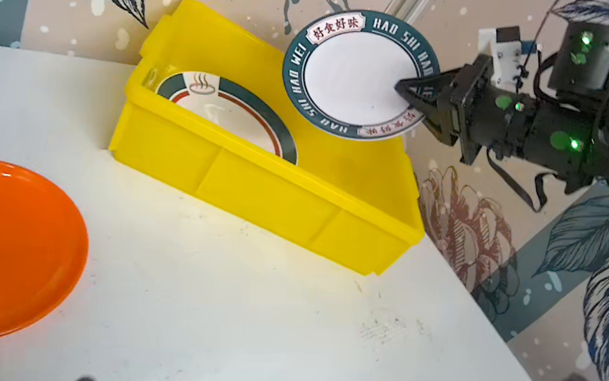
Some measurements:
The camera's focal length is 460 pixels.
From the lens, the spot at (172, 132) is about 46 centimetres away.
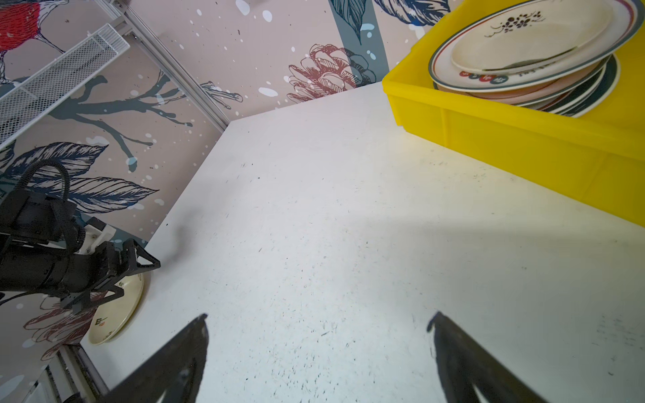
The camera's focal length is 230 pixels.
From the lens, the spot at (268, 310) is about 34 centimetres away.
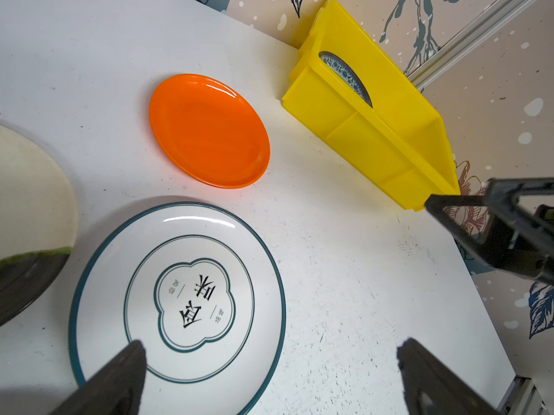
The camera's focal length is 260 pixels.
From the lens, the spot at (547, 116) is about 55 centimetres away.
